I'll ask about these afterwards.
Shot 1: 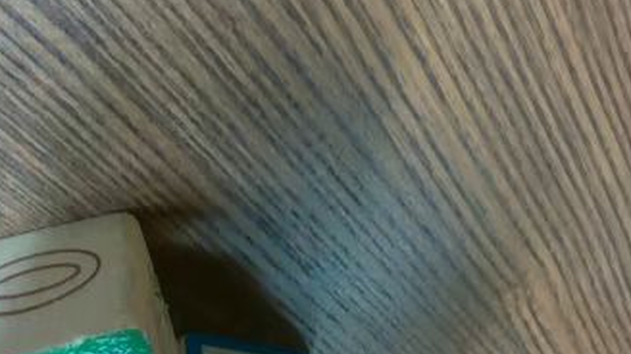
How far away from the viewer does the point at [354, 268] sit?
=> 12.2 cm
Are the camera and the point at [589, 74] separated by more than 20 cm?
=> nope
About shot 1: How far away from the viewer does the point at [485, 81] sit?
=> 11.2 cm
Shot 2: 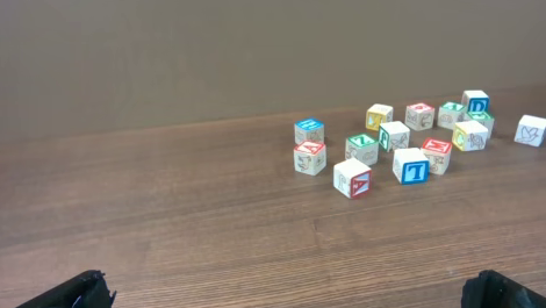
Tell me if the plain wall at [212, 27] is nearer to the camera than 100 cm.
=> yep
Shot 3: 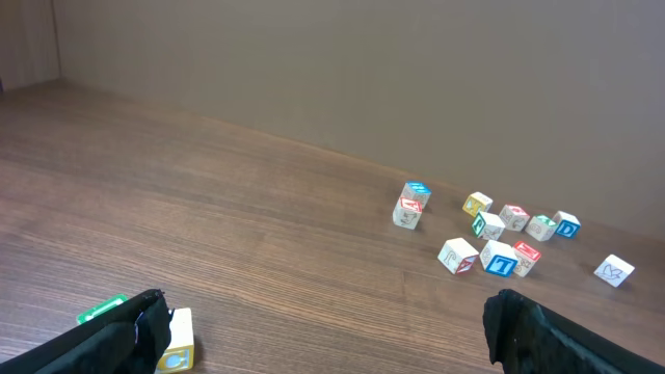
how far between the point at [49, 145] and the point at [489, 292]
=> 56.7 cm
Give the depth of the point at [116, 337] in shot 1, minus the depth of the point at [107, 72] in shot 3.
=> -51.7 cm
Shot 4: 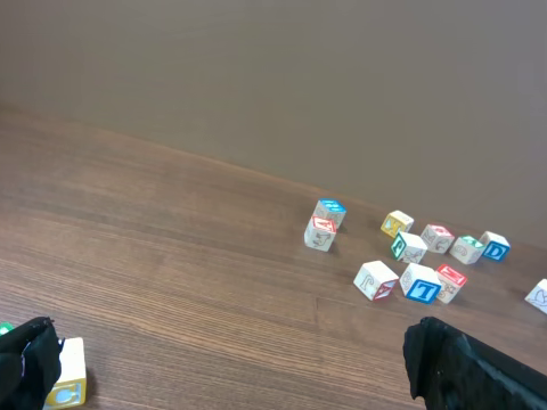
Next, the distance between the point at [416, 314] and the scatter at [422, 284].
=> 3.6 cm
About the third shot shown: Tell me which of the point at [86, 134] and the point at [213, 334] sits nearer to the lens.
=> the point at [213, 334]
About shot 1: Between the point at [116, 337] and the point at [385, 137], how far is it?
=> 5.7 cm
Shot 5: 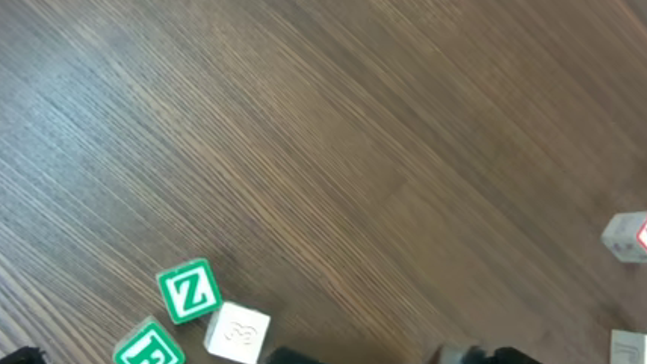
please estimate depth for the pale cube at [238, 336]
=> 27.7 cm
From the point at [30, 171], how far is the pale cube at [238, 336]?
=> 15.8 cm
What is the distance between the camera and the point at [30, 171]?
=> 27.6 cm
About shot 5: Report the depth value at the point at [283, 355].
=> 28.2 cm
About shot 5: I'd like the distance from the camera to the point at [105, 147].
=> 29.3 cm
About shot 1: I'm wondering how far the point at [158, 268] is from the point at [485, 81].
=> 6.7 cm
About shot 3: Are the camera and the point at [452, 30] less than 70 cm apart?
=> yep
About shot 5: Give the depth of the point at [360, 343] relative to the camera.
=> 33.5 cm
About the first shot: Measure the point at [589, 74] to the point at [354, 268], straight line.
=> 5.8 cm
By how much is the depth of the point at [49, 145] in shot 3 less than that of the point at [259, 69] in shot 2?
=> 17.3 cm
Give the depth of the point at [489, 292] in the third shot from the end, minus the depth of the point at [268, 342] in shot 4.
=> 7.2 cm
